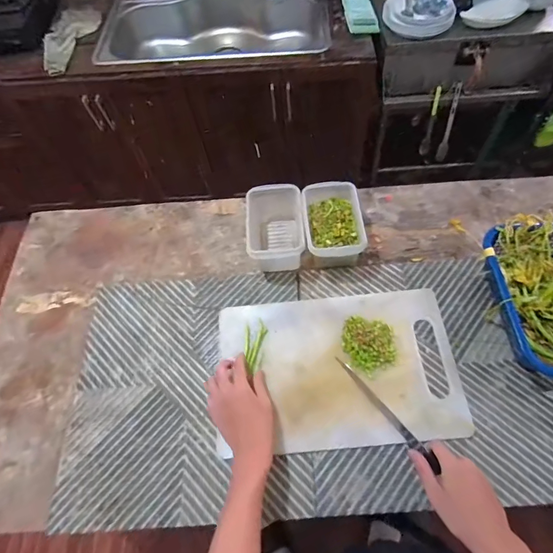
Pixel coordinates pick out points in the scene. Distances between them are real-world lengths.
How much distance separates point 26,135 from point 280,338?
153.0 centimetres

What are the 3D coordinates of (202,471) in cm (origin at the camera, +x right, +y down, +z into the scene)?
(-11.3, 29.8, 61.1)

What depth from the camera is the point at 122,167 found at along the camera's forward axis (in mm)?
1651

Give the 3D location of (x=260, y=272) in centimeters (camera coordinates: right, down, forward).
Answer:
(-3.2, -1.1, 76.1)

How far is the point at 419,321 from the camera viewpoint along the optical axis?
67.4cm

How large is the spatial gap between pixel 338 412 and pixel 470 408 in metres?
0.210

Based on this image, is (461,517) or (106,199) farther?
(106,199)

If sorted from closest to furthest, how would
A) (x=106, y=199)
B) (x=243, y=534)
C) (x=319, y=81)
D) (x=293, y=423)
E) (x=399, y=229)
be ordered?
1. (x=243, y=534)
2. (x=293, y=423)
3. (x=399, y=229)
4. (x=319, y=81)
5. (x=106, y=199)

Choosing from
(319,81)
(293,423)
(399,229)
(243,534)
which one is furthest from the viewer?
(319,81)

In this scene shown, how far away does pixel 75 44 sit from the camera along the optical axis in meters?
1.343

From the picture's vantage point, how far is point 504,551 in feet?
1.468

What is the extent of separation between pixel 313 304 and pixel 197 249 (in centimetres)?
27.3

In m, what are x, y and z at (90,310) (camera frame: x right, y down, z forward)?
(-0.360, 0.064, 0.754)

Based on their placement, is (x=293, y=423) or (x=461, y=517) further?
(x=293, y=423)

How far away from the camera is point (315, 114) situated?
1320mm

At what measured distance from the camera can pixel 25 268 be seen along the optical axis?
2.633 ft

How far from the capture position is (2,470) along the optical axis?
2.106ft

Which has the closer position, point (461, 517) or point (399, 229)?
point (461, 517)

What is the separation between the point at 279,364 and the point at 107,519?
13.16 inches

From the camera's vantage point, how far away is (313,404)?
635mm

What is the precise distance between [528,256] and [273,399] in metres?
0.502

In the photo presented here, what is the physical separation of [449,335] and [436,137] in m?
0.988

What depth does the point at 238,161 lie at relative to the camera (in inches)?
60.33
